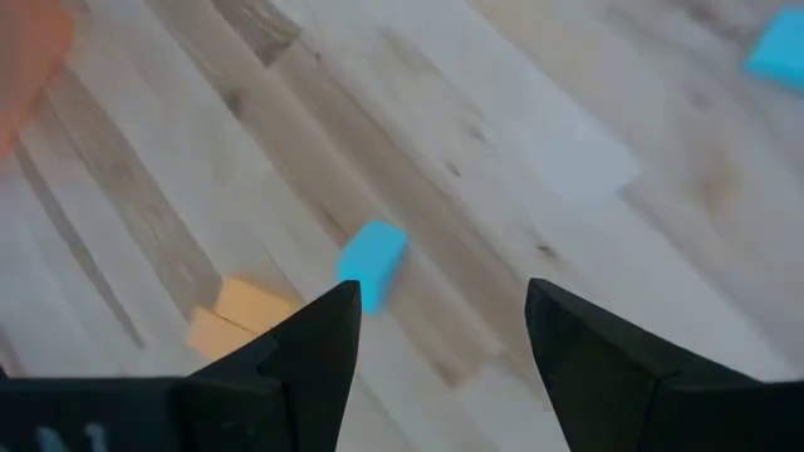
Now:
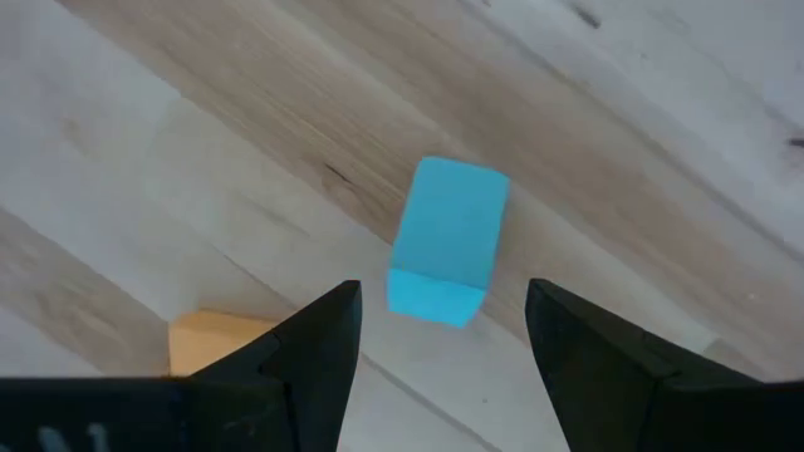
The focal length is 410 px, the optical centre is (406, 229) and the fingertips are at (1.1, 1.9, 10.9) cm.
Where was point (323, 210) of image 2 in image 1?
[321, 235]
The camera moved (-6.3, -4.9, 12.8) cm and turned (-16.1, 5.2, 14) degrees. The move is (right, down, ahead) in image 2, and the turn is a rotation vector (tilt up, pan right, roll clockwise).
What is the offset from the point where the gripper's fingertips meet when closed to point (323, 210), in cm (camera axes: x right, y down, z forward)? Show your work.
Match in image 1: (321, 235)
Lens distortion: small
With the camera's turn undone = (321, 235) rotated by (16.1, -5.2, -14) degrees = (268, 144)
Parallax in y = 144 − 210 = -66 px
Pixels from centre = 144 − 229 = -85 px
Depth = (focal length × move down − pixels from centre × move ahead) / parallax = (410 × (-4.9) − (-85) × 12.8) / (-66) = (-2009 − (-1088)) / (-66) = -921 / (-66) = 14.0 cm
Right of the camera = (x − centre x) × depth / focal length = (323 − 406) × 14.0 / 410 = -2.8 cm
Down from the camera = (y − centre y) × depth / focal length = (210 − 229) × 14.0 / 410 = -0.6 cm
From the fingertips = (right, down, depth) − fingertips = (-2.8, -0.6, 14.0) − (1.1, 1.9, 10.9) = (-3.9, -2.5, 3.1) cm
Between the fingers? no
